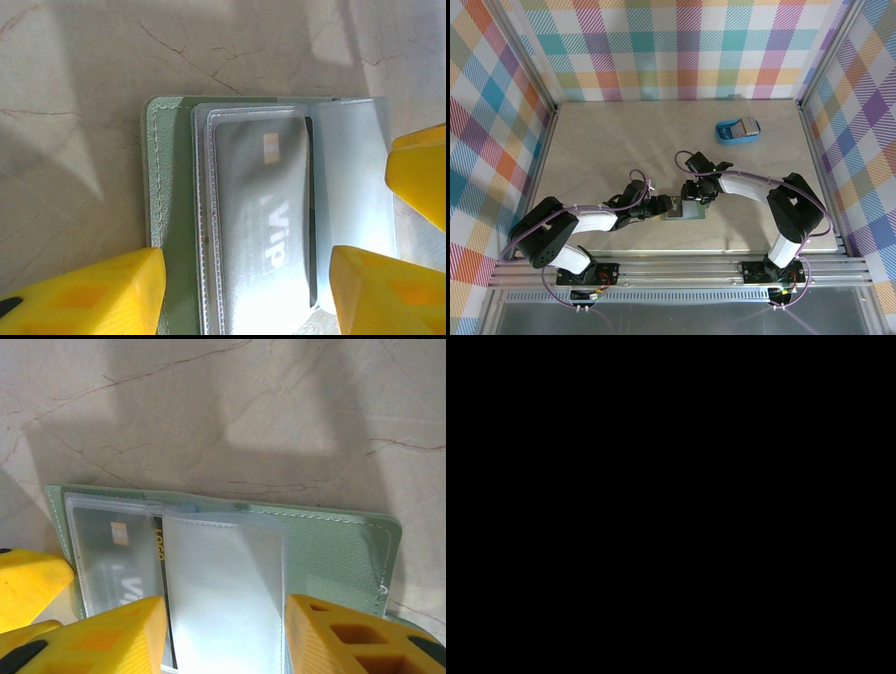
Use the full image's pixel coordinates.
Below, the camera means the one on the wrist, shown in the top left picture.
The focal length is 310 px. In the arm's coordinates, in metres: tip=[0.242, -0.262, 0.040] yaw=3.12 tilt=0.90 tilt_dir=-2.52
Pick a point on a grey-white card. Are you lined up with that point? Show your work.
Grey-white card: pixel (260, 192)
Spot straight below the gripper: (220, 255)
Gap right in the image ≈ 0.019 m
Gap up in the image ≈ 0.018 m
Image right, in the arm's axes = (cos(yaw), sin(yaw)) = (cos(3.12), sin(3.12)) = (-1.000, 0.022)
Image up, in the arm's axes = (-sin(yaw), cos(yaw)) = (-0.022, -1.000)
Move = gap right × image right + gap up × image up = 0.019 × (-1.000, 0.022) + 0.018 × (-0.022, -1.000) = (-0.019, -0.018) m
Goal = tip + move = (0.242, -0.262) + (-0.019, -0.018) = (0.223, -0.280) m
Length of the move = √((-0.019)² + (-0.018)²) = 0.026 m
Lined up (within 0.02 m)? 0.026 ≥ 0.02, so no
